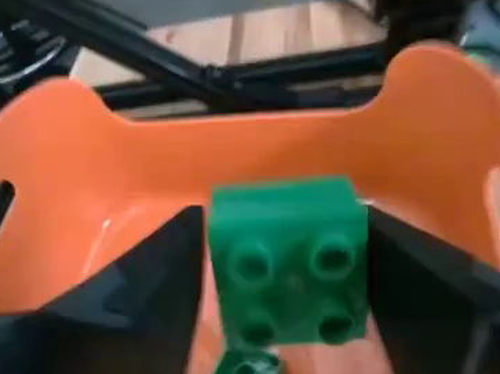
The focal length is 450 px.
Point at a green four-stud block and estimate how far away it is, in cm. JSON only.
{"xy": [289, 259], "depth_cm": 9.2}
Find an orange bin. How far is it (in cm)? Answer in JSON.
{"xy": [57, 160], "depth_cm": 28.7}
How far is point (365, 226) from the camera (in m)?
0.092
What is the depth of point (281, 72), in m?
0.383
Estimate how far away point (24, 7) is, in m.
0.293
